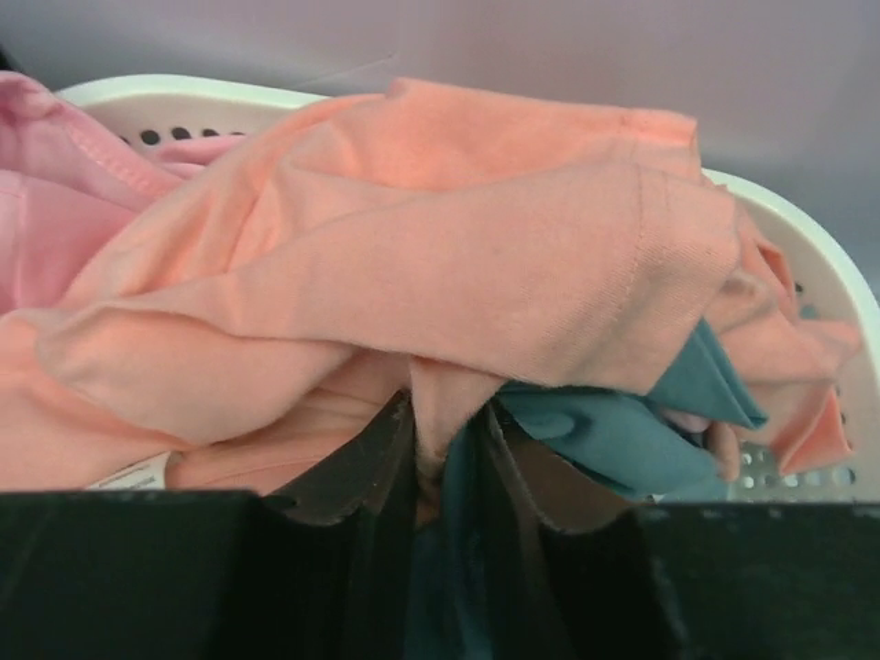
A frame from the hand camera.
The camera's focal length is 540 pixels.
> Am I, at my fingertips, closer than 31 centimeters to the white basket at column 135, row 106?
yes
